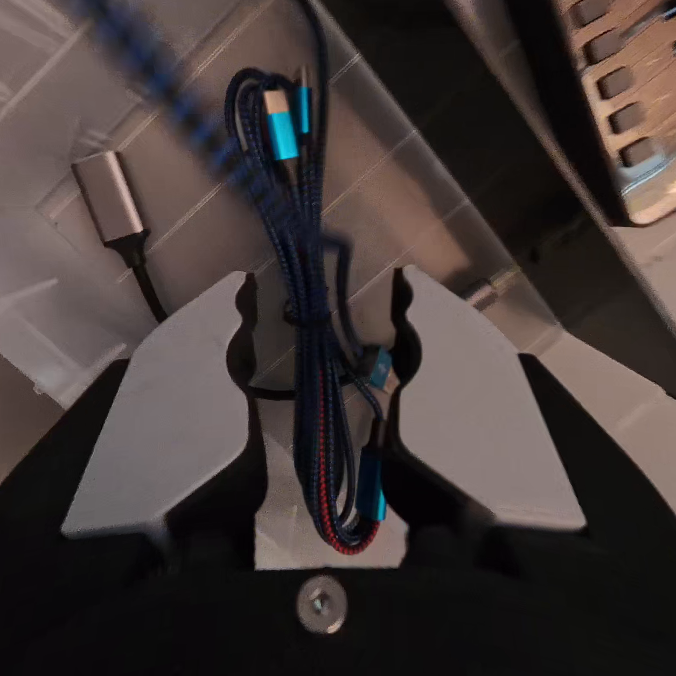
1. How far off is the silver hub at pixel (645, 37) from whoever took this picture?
It's 13.3 cm away.
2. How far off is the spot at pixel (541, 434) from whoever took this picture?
It's 7.8 cm away.
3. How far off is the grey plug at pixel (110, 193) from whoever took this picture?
It's 15.4 cm away.
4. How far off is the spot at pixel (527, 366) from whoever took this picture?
It's 9.2 cm away.
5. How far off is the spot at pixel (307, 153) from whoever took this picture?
It's 13.8 cm away.
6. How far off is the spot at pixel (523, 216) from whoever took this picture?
It's 13.8 cm away.
